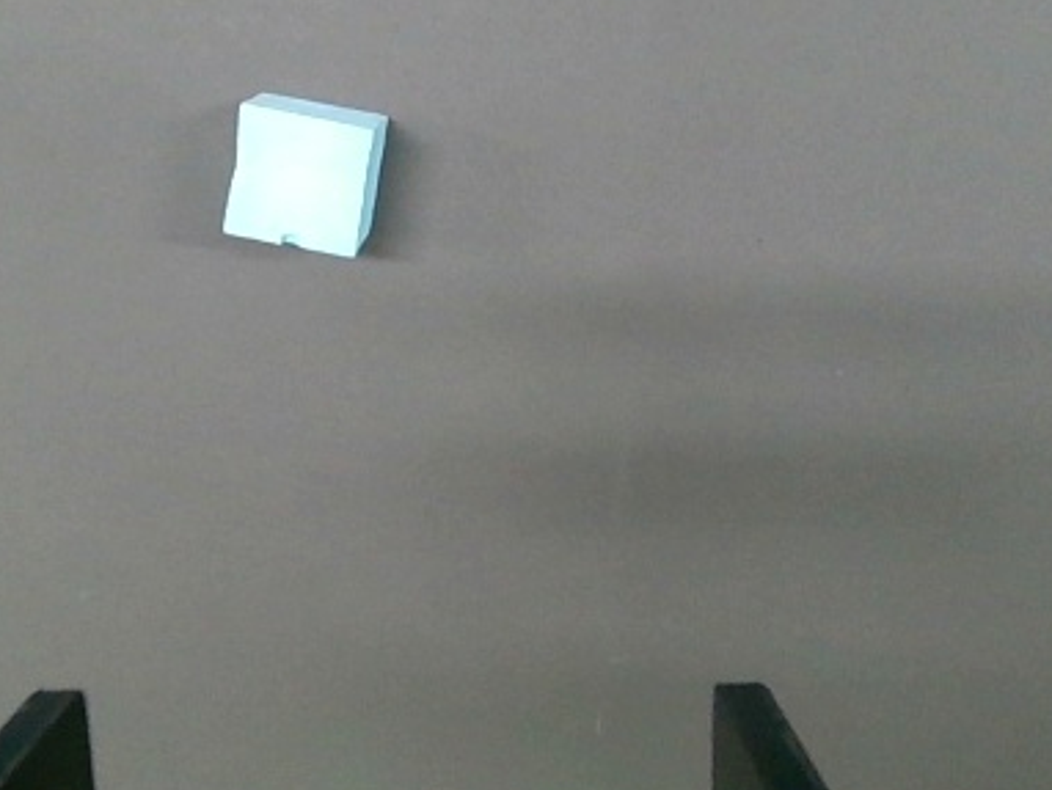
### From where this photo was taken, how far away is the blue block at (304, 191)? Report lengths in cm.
47

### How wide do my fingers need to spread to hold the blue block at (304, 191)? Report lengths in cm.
6

